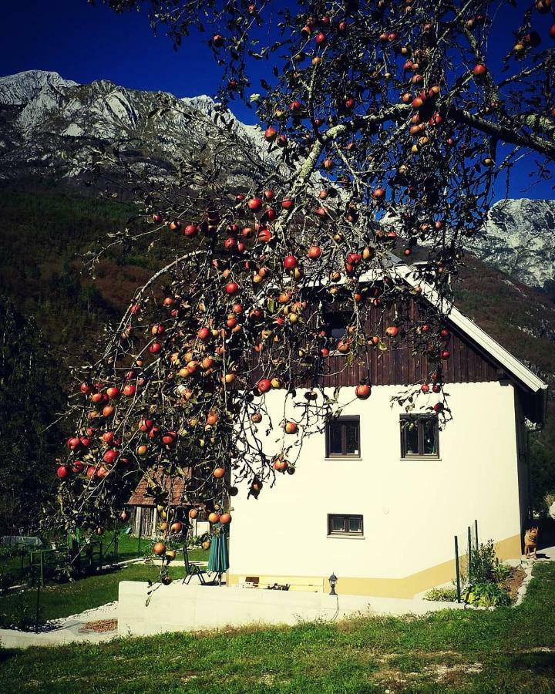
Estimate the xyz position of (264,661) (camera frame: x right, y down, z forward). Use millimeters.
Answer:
(-210, 5205, 9695)

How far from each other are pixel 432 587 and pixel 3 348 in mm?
25680

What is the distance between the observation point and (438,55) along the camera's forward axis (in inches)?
185

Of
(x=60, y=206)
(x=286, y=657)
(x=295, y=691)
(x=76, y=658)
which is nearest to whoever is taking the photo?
(x=295, y=691)

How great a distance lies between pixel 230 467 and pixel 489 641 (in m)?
8.22

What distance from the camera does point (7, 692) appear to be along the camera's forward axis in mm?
9938

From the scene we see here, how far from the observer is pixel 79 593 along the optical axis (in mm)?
19953

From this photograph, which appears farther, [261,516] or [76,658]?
[261,516]

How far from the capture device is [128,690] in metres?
9.03

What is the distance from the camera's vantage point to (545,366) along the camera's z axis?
194 feet

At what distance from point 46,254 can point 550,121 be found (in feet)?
209

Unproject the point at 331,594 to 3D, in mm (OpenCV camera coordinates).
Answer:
(1157, 5337, 12672)

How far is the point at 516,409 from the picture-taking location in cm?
1579

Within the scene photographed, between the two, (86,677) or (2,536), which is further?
(2,536)

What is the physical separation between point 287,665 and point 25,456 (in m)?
21.7

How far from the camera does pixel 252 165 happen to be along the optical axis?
3.45 m

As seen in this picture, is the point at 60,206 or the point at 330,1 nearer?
the point at 330,1

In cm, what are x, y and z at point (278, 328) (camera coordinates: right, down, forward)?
(1, -9, 303)

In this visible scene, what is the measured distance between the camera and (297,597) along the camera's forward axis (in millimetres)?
12625

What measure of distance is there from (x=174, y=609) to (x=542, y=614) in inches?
309

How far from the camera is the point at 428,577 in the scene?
15078mm

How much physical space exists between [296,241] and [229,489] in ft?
4.37

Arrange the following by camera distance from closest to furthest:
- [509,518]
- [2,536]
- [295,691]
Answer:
1. [295,691]
2. [509,518]
3. [2,536]
